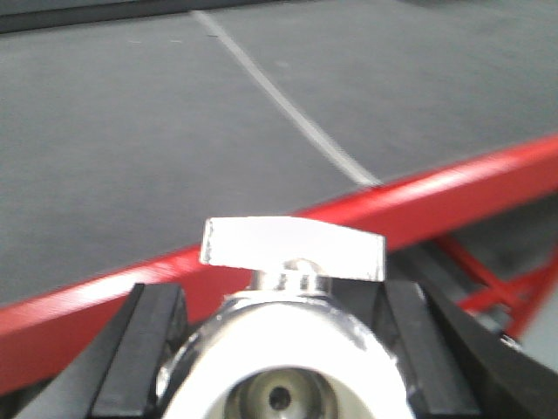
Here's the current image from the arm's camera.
Question: what depth is the surface at (6, 39) at
Round it.
Answer: 41 inches

Question: what depth is the surface at (77, 71) at
Round it.
Answer: 35 inches

Question: what depth is the surface at (542, 85) at
Round it.
Answer: 30 inches

Question: what depth is the surface at (222, 67) at
Round it.
Answer: 36 inches

